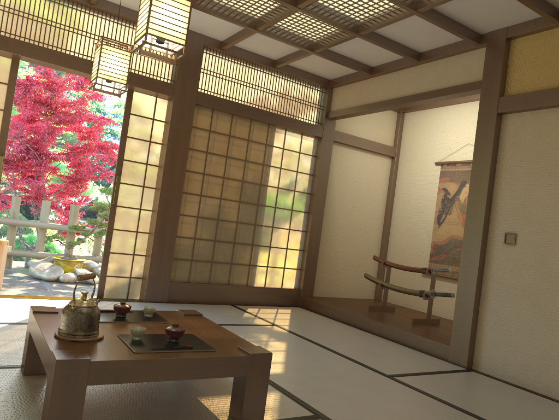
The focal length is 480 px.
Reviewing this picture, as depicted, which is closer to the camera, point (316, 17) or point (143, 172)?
point (316, 17)

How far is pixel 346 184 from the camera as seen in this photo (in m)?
6.69

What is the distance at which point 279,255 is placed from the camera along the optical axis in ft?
20.2

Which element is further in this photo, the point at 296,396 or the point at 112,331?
the point at 296,396

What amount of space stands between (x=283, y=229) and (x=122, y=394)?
3.82m

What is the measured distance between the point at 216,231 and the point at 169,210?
0.66 m

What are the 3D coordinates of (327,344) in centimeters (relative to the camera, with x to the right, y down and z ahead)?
(43, 120, 431)

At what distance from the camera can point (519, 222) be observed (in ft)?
13.1

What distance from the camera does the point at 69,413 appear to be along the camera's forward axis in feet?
6.28

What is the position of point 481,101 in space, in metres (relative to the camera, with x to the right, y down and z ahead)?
(1.83, -0.97, 4.37)

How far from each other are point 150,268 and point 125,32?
2485 millimetres

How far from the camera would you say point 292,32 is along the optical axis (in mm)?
4914

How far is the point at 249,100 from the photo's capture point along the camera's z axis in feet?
19.2

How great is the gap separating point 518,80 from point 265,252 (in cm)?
336

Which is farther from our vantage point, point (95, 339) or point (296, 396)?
point (296, 396)

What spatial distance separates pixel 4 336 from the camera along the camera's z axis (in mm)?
3260

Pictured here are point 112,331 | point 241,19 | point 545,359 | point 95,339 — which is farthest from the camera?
point 241,19

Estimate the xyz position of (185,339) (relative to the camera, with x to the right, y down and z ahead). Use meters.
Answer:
(-0.47, 0.66, 2.45)

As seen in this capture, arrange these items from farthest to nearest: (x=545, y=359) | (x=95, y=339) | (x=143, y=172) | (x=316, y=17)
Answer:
(x=143, y=172) → (x=316, y=17) → (x=545, y=359) → (x=95, y=339)

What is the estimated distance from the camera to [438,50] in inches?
193

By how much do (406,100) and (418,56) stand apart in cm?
46

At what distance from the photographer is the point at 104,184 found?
11036 mm

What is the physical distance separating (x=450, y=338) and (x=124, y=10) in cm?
462
